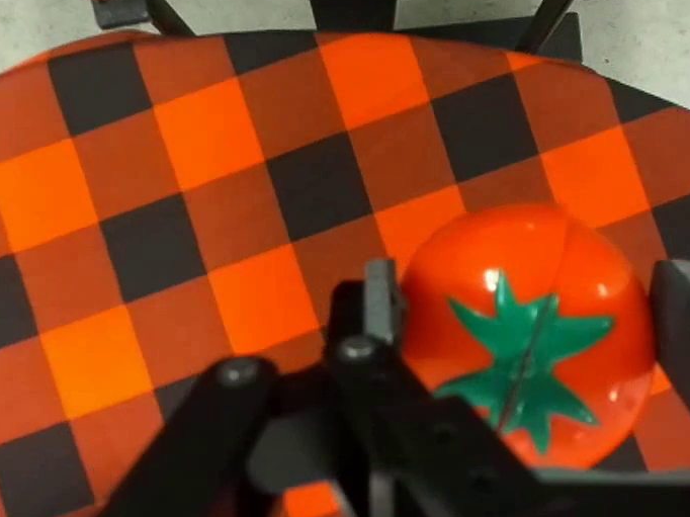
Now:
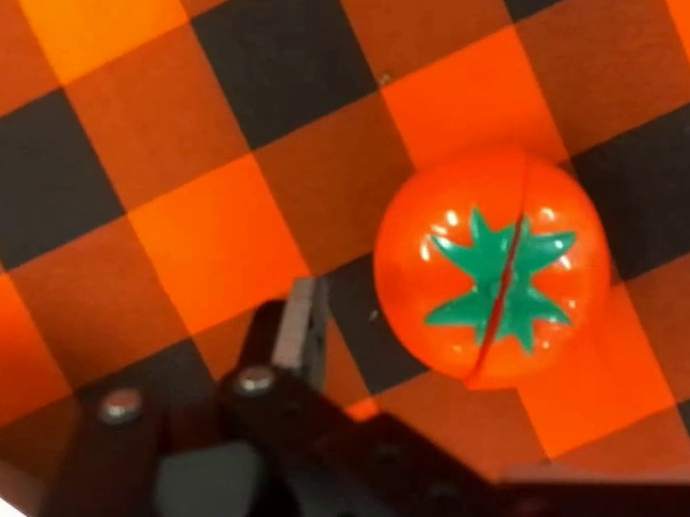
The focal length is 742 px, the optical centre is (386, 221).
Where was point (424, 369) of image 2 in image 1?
out of view
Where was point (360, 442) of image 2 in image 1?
on the gripper
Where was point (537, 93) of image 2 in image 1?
hidden
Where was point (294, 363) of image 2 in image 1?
on the gripper
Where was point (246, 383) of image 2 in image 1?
on the gripper
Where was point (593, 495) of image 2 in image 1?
on the gripper
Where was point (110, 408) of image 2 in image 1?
on the gripper
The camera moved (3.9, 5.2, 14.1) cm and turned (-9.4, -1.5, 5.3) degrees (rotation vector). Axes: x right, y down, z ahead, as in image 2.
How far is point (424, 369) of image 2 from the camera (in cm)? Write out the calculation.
Match in image 1: out of view, so can't triangulate
Estimated depth ≈ 23.2 cm
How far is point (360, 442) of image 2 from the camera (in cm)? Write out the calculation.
Match in image 1: it moves with the camera, so can't triangulate
Estimated depth ≈ 9.4 cm
